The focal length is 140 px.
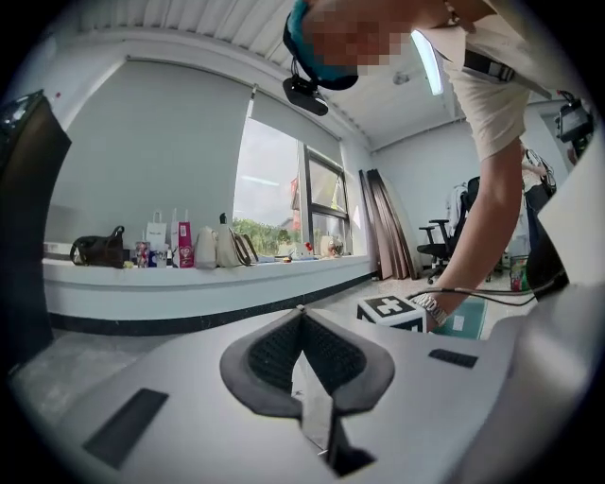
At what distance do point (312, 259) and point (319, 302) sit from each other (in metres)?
0.45

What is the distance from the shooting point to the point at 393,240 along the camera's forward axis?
6.395ft

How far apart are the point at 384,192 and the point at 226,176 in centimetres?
221.4

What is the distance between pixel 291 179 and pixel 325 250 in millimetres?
984

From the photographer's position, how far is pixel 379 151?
112.99 inches

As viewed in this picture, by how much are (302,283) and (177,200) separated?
1.23 metres

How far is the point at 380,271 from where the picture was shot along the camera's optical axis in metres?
2.00

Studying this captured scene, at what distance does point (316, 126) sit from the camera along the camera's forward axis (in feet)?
6.77

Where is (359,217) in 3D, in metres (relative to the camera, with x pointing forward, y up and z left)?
(2.226, 0.389, -0.925)

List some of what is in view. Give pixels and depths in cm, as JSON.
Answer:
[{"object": "curved counter", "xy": [189, 284], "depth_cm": 66.8}]

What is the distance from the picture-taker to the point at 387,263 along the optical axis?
1.99 meters

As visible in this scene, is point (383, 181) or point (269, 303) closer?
point (269, 303)

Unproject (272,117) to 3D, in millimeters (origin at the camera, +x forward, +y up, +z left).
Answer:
(1481, 1604, 392)

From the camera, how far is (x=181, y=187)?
0.86 meters

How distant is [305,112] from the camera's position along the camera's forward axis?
1846 mm

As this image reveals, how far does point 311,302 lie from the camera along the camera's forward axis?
1.32 meters

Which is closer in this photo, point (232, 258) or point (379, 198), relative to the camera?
point (232, 258)

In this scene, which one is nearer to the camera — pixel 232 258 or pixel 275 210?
pixel 232 258
